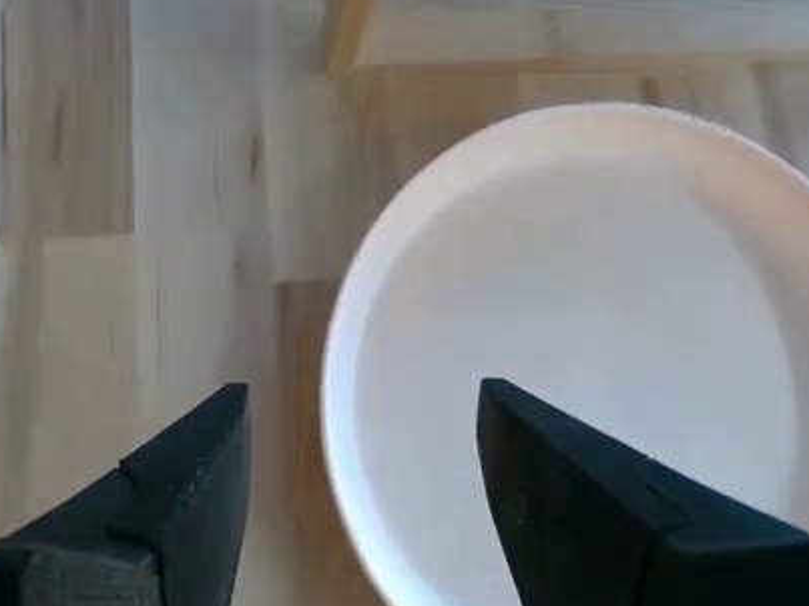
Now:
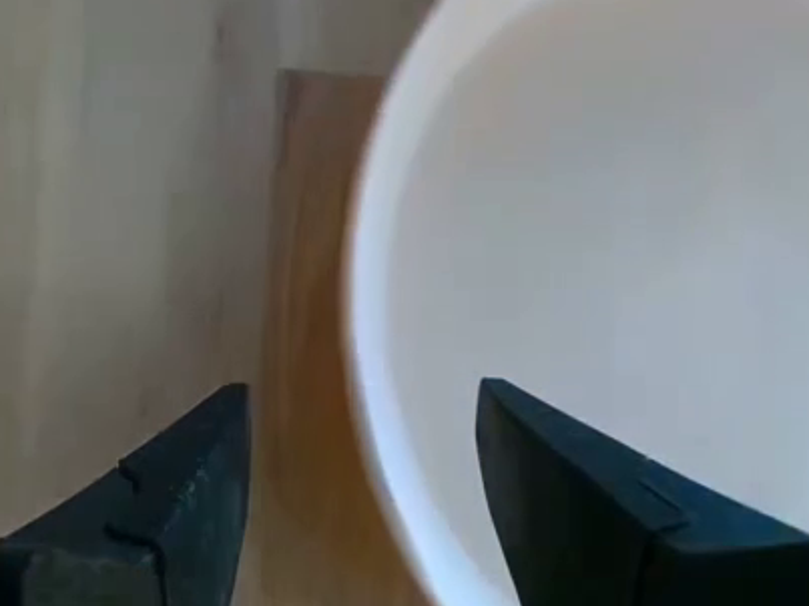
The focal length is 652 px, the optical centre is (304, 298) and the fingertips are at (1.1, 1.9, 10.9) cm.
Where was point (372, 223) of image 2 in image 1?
[340, 355]
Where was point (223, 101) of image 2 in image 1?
[242, 308]
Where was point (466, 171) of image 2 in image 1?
[404, 324]
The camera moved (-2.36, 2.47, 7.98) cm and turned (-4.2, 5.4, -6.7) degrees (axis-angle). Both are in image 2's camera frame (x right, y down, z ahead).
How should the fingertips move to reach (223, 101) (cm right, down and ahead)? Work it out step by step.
In image 1: (242, 308)
Lens distortion: small
Corrected for the turn = (242, 308) rotated by (4.2, -5.4, 6.7) degrees = (181, 249)
Disparity in y = 249 - 101 = 148 px
Pixels from centre = 249 - 298 = -49 px
Depth = (focal length * move down - pixels from centre * move ahead) / disparity = (652 * 2.47 - (-49) * 7.98) / 148 = (1610.44 - (-391.02)) / 148 = 2001.46 / 148 = 13.5 cm
Right of the camera = (x - centre x) * depth / focal length = (223 - 304) * 13.5 / 652 = -1.7 cm
Down from the camera = (y - centre y) * depth / focal length = (101 - 298) * 13.5 / 652 = -4.1 cm
From the fingertips = (right, down, depth) - fingertips = (-1.7, -4.1, 13.5) - (1.1, 1.9, 10.9) = (-2.8, -6.0, 2.6) cm
If I closed now, would that point be between the fingertips? no
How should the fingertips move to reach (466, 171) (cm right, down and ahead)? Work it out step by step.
In image 1: (404, 324)
Lens distortion: small
Corrected for the turn = (404, 324) rotated by (4.2, -5.4, 6.7) degrees = (341, 284)
Disparity in x = 341 - 466 = -125 px
Pixels from centre = 341 - 304 = 37 px
Depth = (focal length * move right - pixels from centre * move ahead) / disparity = (652 * (-2.36) - 37 * 7.98) / (-125) = (-1538.72 - 295.26) / (-125) = -1833.98 / (-125) = 14.7 cm
Right of the camera = (x - centre x) * depth / focal length = (466 - 304) * 14.7 / 652 = 3.7 cm
Down from the camera = (y - centre y) * depth / focal length = (171 - 298) * 14.7 / 652 = -2.9 cm
From the fingertips = (right, down, depth) - fingertips = (3.7, -2.9, 14.7) - (1.1, 1.9, 10.9) = (2.6, -4.8, 3.8) cm
If I closed now, would that point be between the fingertips? no
